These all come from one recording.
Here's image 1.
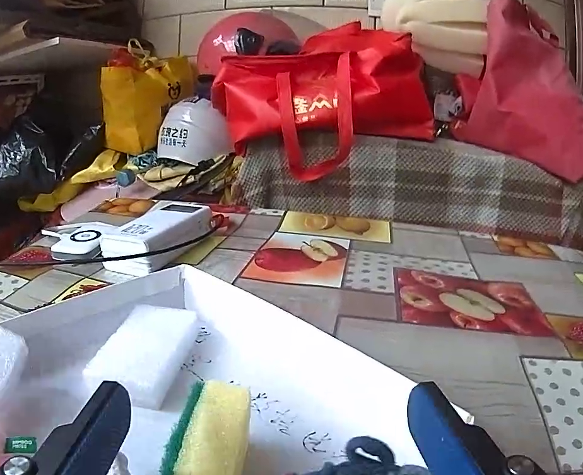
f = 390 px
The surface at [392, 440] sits 183 millimeters from the camera.
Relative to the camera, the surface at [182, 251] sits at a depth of 441 millimeters.
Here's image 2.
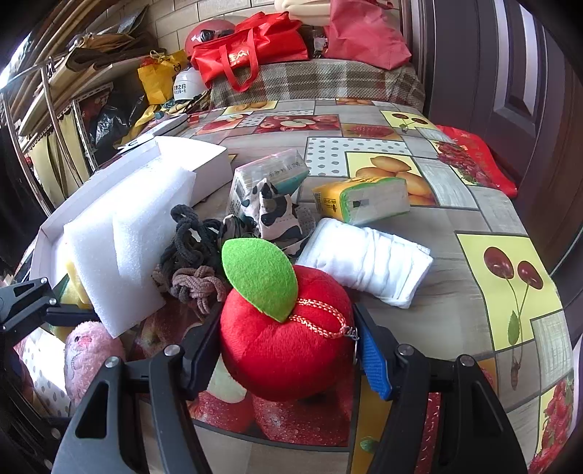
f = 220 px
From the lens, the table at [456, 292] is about 132 millimeters away.
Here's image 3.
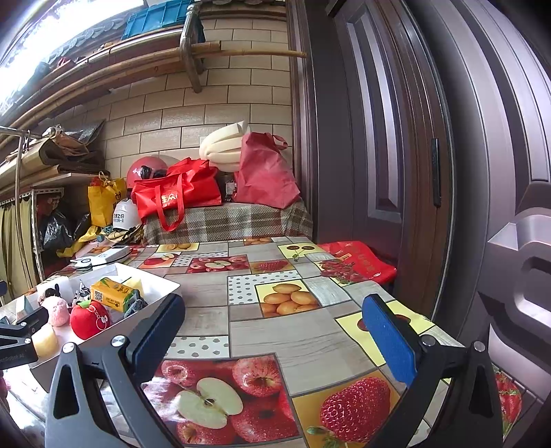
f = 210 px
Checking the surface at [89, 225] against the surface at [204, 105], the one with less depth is the surface at [89, 225].
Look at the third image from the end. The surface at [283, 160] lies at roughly 713 millimeters from the camera.
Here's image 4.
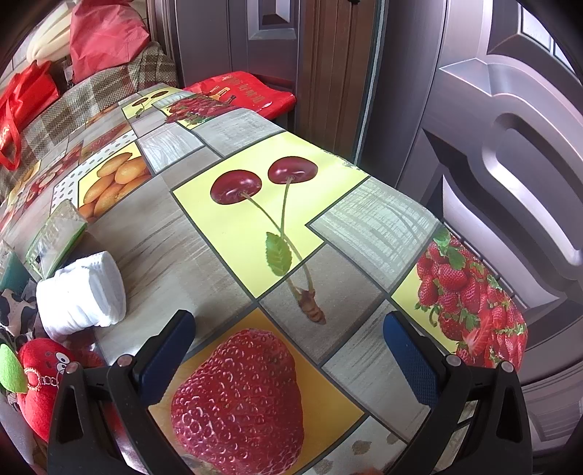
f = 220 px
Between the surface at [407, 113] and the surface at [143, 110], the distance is 465 millimeters.
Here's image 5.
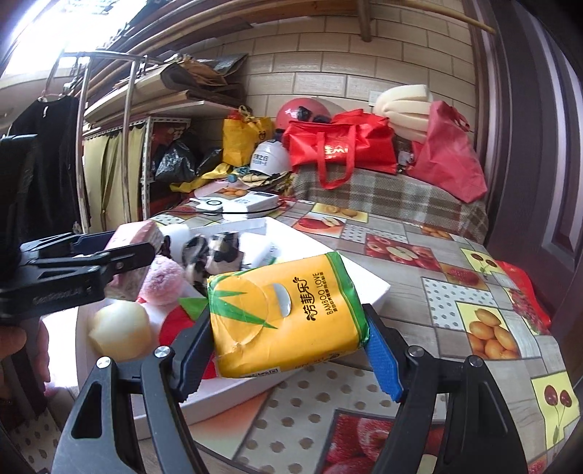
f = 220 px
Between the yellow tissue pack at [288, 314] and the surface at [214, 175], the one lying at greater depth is the surface at [214, 175].
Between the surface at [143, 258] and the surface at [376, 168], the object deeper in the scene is the surface at [376, 168].
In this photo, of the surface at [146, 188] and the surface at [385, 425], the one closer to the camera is the surface at [385, 425].
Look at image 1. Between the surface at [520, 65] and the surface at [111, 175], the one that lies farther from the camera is the surface at [111, 175].
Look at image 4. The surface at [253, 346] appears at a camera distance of 100 millimeters.
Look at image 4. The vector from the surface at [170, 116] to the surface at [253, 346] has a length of 318 millimeters.
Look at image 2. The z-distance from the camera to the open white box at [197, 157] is 295 millimeters.
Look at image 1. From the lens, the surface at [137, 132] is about 848 millimeters away.
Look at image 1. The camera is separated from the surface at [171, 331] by 253 millimeters.
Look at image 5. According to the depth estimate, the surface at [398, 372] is 64 millimeters from the camera.
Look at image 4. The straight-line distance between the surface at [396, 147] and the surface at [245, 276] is 379 millimeters.
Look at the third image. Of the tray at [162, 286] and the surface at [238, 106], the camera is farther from the surface at [238, 106].
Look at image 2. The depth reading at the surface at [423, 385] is 52 millimeters.
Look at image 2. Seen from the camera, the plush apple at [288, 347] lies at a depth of 78 millimeters.
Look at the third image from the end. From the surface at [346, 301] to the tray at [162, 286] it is 331 millimeters.
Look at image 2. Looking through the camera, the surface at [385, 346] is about 75 millimeters away.
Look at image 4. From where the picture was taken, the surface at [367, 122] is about 270 millimeters away.
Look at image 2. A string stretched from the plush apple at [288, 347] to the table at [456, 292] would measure 136 millimeters.
